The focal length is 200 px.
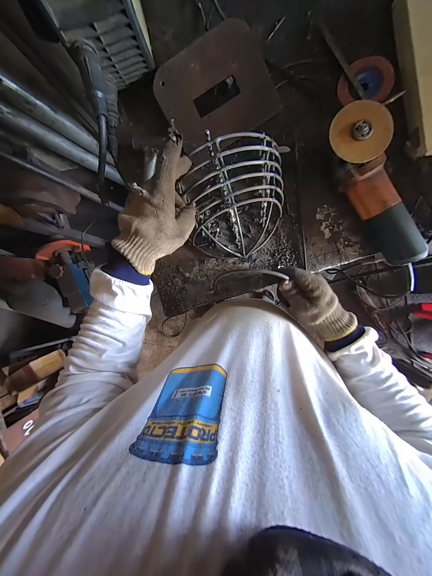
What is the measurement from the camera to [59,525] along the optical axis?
12.8 centimetres

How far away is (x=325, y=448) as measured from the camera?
16.7 centimetres

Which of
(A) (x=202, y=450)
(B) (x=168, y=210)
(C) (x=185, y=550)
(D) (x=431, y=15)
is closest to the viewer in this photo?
(C) (x=185, y=550)

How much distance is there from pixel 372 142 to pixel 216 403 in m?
0.446

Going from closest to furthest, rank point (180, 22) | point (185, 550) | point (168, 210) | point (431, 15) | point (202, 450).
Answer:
1. point (185, 550)
2. point (202, 450)
3. point (168, 210)
4. point (431, 15)
5. point (180, 22)

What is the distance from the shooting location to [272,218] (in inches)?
16.94

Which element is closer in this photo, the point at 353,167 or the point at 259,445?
the point at 259,445

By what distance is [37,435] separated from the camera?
7.91 inches

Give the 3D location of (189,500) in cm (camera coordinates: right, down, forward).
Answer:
(-1.8, 14.4, 13.5)

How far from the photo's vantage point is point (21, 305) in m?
0.833

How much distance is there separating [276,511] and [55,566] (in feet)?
0.442

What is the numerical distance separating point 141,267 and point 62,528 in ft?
0.764

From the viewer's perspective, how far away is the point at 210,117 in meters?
0.411

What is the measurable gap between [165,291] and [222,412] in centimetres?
29.8

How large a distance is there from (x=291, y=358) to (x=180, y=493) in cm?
18.1

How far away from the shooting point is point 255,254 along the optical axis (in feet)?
1.408

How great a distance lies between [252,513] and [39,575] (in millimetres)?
127

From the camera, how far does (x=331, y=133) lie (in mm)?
330

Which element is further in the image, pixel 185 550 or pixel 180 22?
pixel 180 22

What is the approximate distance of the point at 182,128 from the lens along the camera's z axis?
1.351 feet

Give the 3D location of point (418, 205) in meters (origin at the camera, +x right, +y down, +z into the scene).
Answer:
(0.399, -0.163, 0.392)

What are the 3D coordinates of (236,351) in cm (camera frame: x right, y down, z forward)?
(2.7, 8.1, 25.8)

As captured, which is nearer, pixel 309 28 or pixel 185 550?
pixel 185 550
